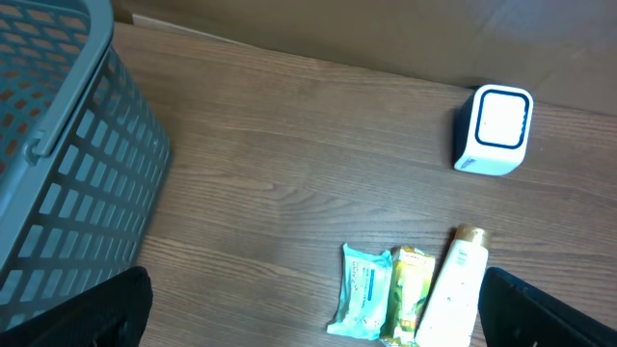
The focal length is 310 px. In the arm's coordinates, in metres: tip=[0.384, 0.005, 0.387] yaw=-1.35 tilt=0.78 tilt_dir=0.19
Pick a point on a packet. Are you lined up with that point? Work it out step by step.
Packet: at (367, 268)
Spot straight below the gripper: (297, 280)
Offset right in the image ≈ 0.099 m
Offset up in the image ≈ 0.018 m
Image right, in the arm's axes = (cos(yaw), sin(yaw)) = (cos(-1.35), sin(-1.35)) = (0.219, -0.976)
Image up, in the arm's axes = (-sin(yaw), cos(yaw)) = (0.976, 0.219)
Move = offset right × image right + offset up × image up = 0.099 × (0.219, -0.976) + 0.018 × (0.976, 0.219) = (0.039, -0.093) m
Goal = tip + move = (0.384, 0.005) + (0.039, -0.093) = (0.423, -0.088) m
Length of the move = √(0.039² + (-0.093)²) = 0.101 m
Lined up (within 0.02 m)? 0.101 ≥ 0.02, so no
